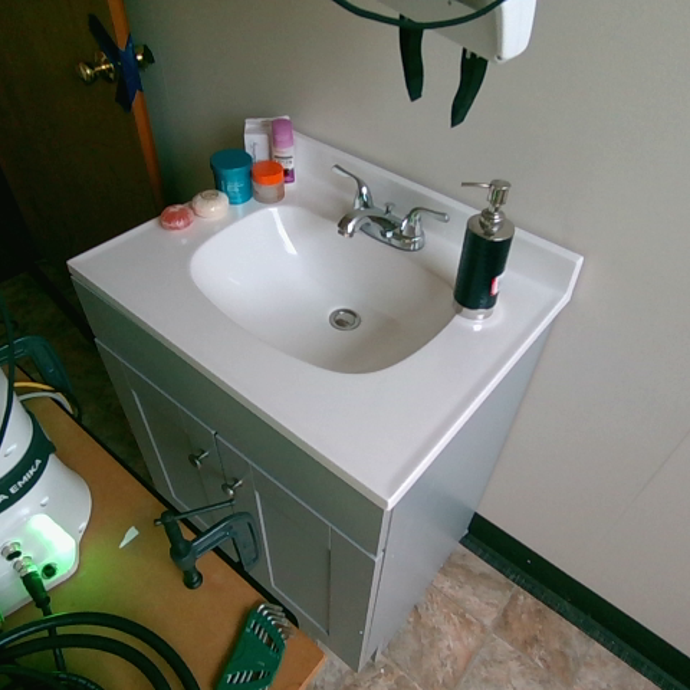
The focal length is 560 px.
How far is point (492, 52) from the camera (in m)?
0.537
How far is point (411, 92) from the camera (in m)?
0.679
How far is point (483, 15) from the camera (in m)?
0.524
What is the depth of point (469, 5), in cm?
53.2
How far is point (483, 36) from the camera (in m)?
0.536
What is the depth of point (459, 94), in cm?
61.0
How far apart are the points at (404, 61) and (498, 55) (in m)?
0.155
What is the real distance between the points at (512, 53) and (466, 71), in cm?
6.4
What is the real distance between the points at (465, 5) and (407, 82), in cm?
14.1
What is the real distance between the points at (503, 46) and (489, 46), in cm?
1.9
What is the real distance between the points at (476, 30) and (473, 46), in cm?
1.6
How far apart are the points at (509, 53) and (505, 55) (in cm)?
0.4
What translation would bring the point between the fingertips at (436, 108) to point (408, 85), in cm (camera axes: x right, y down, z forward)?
-3.2, -2.8, 0.3
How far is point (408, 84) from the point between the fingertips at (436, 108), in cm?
4.4
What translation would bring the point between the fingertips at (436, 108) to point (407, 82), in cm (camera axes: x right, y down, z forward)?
-3.4, -3.2, 0.2
